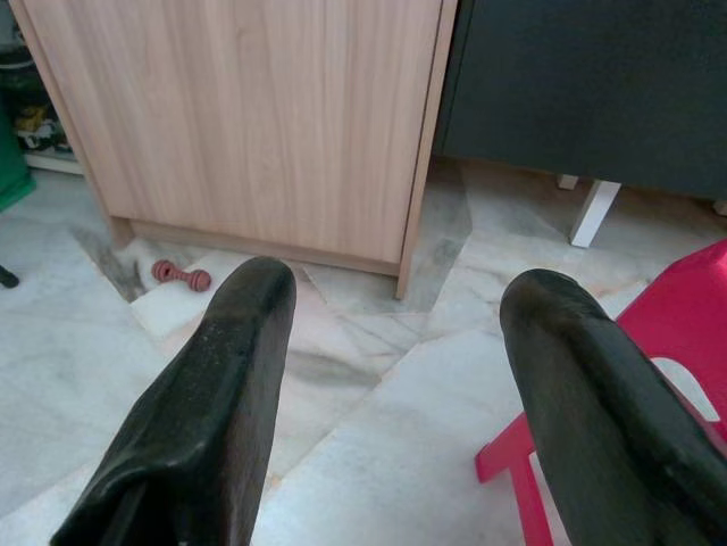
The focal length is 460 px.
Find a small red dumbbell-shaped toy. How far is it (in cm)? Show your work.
Position in the image: (165, 272)
Endpoints: (152, 268), (210, 283)
Apparent span = √((210 − 152)² + (283 − 268)²) = 60 px
Actual span ≈ 11.1 cm
Depth = focal length × actual span ÷ apparent span = 460 × 11.1 ÷ 60 = 85.1 cm
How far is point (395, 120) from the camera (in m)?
0.622
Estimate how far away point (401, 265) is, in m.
0.795
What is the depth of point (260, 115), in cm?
64.9
